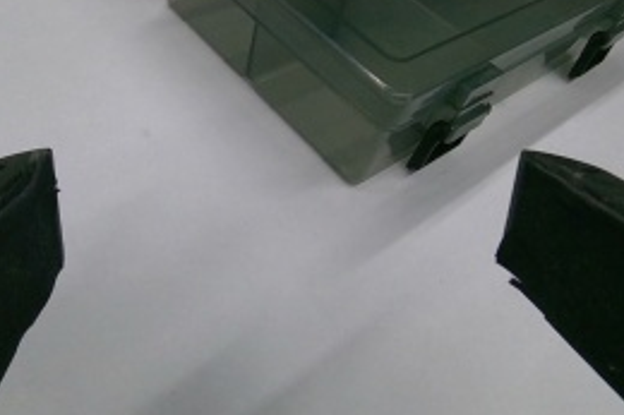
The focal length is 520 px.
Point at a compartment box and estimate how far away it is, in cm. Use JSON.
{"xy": [390, 1], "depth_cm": 18.7}
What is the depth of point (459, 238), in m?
0.18
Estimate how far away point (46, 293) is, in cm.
8.9
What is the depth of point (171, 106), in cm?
19.9
